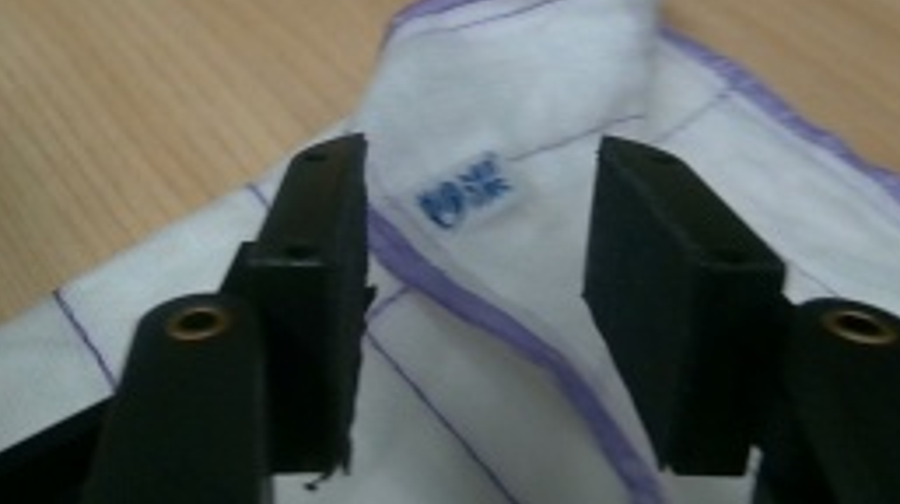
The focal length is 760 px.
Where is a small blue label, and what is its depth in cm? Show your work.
Location: (481, 187)
Edge pixels: (427, 217), (502, 172)
Span in the image = √((502 - 427)² + (217 - 172)²) = 87 px
Real span ≈ 2.2 cm
Depth = focal length · real span / span in the image = 760 · 2.2 / 87 = 19.2 cm
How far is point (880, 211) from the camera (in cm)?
18.6
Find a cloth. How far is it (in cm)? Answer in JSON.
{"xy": [502, 491], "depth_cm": 14.6}
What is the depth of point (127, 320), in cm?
16.2
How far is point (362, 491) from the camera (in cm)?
14.5
